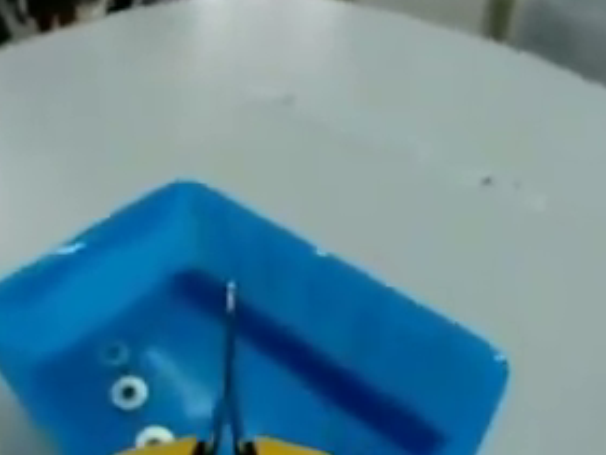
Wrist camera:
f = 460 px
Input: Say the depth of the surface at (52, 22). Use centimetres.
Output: 204.3 cm.
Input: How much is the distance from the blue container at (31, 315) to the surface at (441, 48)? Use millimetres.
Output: 673 mm.
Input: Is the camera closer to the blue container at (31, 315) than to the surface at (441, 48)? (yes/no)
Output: Yes.
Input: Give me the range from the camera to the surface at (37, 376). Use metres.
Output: 0.168 m.
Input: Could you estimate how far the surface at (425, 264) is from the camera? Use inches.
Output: 10.6 in.
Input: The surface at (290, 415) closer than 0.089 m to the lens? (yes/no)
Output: No.
